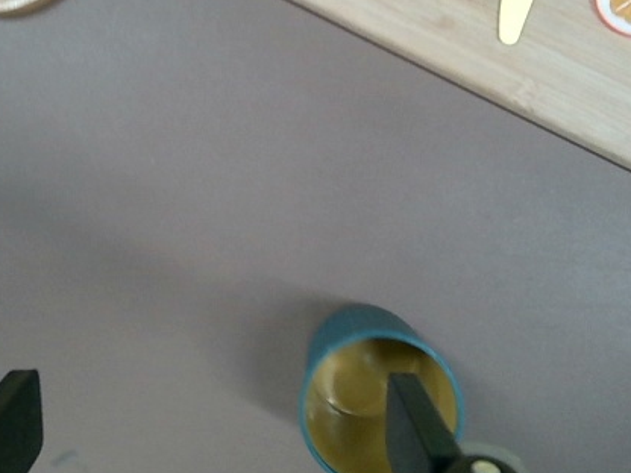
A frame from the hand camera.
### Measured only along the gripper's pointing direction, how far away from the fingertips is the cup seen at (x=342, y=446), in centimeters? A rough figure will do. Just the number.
15

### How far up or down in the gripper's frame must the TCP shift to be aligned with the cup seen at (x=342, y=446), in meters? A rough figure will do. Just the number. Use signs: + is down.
0.10

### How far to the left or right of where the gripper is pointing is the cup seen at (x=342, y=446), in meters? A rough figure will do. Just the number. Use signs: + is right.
0.06

